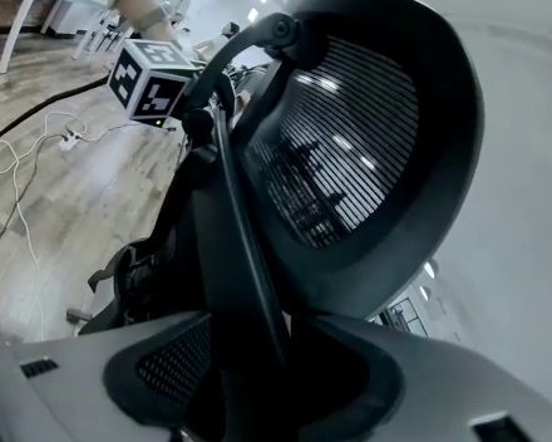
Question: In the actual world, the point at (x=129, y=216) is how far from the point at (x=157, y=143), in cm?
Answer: 108.1 centimeters.

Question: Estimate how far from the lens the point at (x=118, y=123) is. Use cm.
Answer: 129.3 centimeters.

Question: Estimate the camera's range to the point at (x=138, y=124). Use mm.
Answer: 1547 millimeters.

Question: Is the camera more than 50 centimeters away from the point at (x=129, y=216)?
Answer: Yes.

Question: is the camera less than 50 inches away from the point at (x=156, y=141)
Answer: No.

